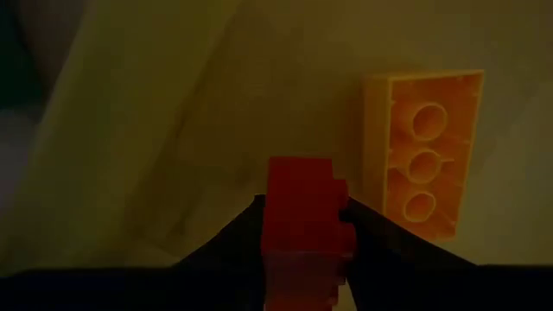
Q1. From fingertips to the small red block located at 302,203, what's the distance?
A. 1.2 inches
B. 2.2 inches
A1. A.

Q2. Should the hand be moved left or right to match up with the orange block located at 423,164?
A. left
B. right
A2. B.

